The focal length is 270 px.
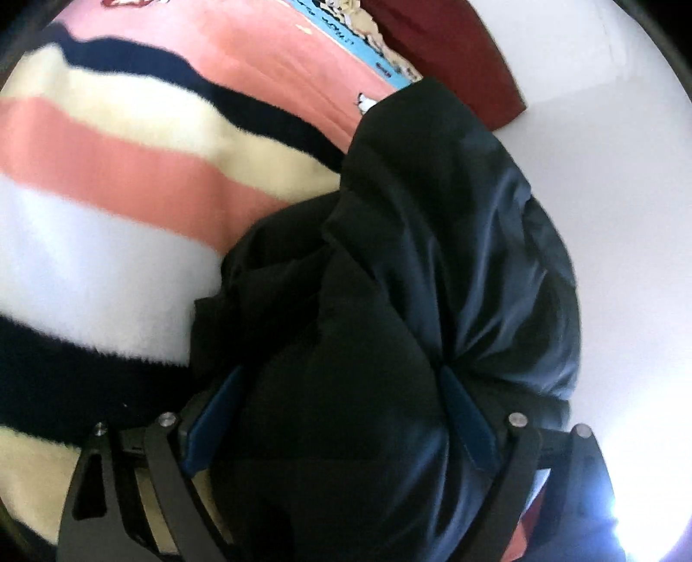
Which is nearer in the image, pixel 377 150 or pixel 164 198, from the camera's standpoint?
pixel 164 198

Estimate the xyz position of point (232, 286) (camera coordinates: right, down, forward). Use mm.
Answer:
(-43, -2, 97)

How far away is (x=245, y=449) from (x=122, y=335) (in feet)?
0.186

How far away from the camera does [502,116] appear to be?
111.7cm

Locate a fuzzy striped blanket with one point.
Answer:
(108, 143)

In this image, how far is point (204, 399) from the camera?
73mm

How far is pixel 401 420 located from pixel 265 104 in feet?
0.632

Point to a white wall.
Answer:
(606,173)

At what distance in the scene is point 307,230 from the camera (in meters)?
0.115

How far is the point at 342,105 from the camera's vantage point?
25.4 centimetres

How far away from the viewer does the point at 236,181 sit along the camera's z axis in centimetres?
11.4

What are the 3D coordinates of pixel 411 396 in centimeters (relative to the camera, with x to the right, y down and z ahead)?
(2.1, 3.3, 7.8)

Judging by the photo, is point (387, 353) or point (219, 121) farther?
point (219, 121)

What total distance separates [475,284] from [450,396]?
44 mm

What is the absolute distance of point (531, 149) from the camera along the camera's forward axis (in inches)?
41.68

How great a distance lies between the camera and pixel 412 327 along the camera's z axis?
0.096 metres

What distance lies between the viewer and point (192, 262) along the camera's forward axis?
3.61 inches

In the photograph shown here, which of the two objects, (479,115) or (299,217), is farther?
(479,115)

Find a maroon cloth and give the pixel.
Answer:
[454, 56]

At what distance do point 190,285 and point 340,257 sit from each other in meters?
0.059
